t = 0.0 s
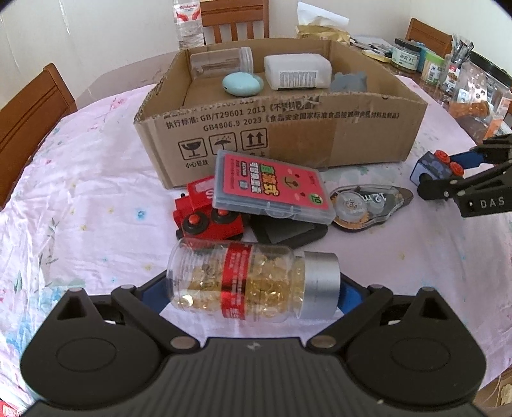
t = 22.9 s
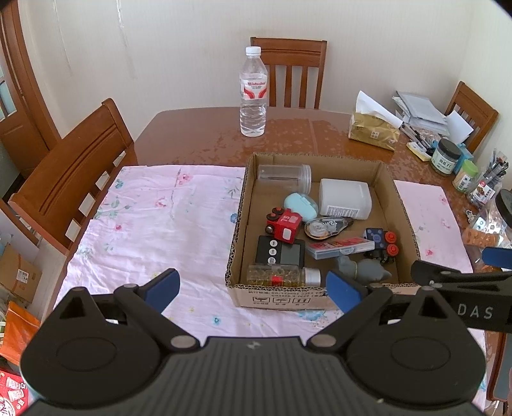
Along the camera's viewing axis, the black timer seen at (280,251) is 13.2 inches out.
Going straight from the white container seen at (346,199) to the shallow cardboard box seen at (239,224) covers 7.0 inches.
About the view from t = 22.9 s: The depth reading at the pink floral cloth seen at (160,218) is 16.1 inches.
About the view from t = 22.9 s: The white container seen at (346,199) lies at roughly 14.2 inches from the camera.
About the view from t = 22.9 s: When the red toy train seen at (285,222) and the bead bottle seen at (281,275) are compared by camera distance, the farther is the red toy train.
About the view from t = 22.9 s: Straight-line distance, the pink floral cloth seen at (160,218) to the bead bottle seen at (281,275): 9.8 inches.
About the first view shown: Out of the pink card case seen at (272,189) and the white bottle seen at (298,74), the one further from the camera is the white bottle.
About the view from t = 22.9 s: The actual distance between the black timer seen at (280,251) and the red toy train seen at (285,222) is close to 1.6 inches.
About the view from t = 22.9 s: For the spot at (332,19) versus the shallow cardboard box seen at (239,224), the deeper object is the spot at (332,19).
